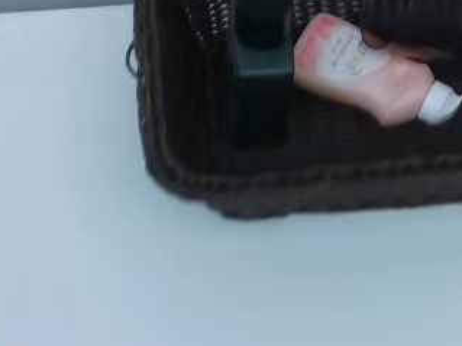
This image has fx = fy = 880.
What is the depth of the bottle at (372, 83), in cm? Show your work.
Physical span ≈ 4.4 cm
Opposite edges: (361, 107), (390, 50)
Apparent span = √((390 − 361)² + (107 − 50)²) = 64 px
Depth = focal length × physical span / apparent span = 880 × 4.4 / 64 = 60.5 cm
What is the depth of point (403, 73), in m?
0.568
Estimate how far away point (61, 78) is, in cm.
62.8
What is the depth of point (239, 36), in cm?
48.9
